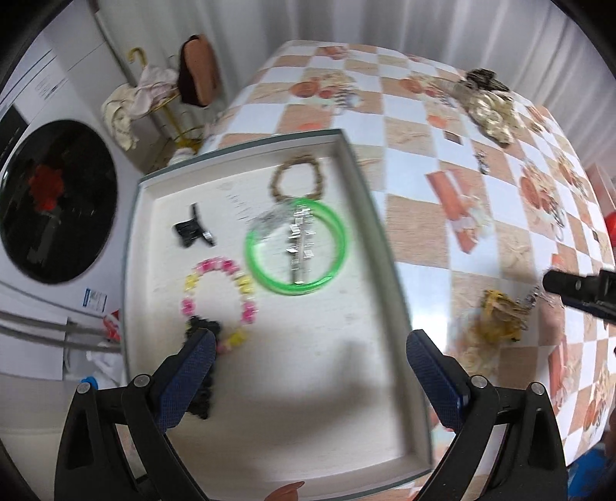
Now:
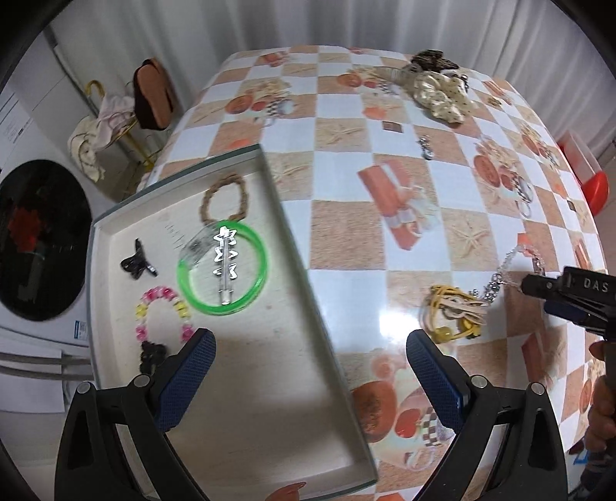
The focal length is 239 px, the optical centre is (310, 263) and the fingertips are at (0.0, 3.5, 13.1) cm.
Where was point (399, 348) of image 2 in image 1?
[455, 343]
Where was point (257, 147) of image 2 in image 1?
[338, 132]
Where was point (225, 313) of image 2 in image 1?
[295, 293]
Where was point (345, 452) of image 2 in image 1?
[396, 444]
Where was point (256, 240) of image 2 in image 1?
[335, 222]
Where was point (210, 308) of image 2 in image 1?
[278, 287]
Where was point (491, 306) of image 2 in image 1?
[528, 315]
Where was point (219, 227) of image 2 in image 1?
[296, 204]
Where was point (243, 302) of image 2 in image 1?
[317, 284]
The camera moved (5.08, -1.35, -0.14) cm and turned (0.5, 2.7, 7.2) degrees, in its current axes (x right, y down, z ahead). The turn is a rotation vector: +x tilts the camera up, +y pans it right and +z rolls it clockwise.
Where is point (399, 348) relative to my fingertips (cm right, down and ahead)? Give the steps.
Match in image 1: (455, 343)
Lens distortion: too large to triangulate
Depth by eye ≈ 16.9 cm
Right of the camera ≈ 6.9 cm
Down from the camera ≈ 6.6 cm
Offset = (right, down, depth) - fingertips = (6.9, 6.6, 16.9) - (0.0, 3.5, 13.1) = (6.9, 3.1, 3.8) cm
Between the fingers? no
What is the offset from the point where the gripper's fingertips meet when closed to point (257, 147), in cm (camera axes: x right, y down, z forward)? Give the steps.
Match in image 1: (338, 132)
Lens distortion: too large to triangulate
Depth by eye ≈ 19.9 cm
Right of the camera ≈ -4.9 cm
Down from the camera ≈ -10.8 cm
Offset = (right, down, depth) - fingertips = (-4.9, -10.8, 19.9) - (0.0, 3.5, 13.1) = (-4.9, -14.3, 6.8) cm
Between the fingers? no
